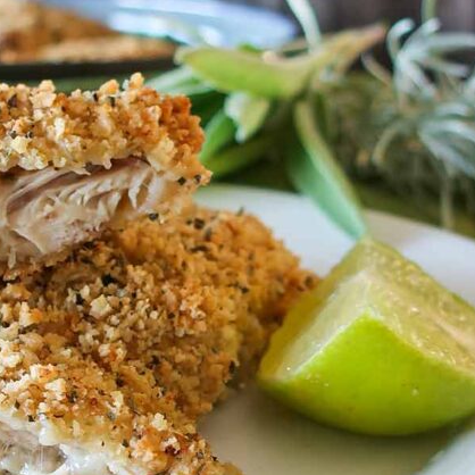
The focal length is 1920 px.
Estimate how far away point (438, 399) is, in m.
0.41
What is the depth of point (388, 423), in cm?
41.5
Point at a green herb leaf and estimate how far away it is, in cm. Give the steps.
Pixel: (274, 64)
Edge pixels: (178, 61), (383, 36)
Size in the image = sqrt((383 - 178)^2 + (61 - 36)^2) = 207 px
Actual size ≈ 5.8 cm
Depth = focal length * actual size / size in the image = 1920 * 5.8 / 207 = 53.8 cm
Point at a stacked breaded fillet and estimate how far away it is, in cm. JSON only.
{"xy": [28, 305], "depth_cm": 41.3}
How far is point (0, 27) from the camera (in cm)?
70.1
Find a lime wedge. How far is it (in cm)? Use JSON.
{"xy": [384, 349], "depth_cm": 40.6}
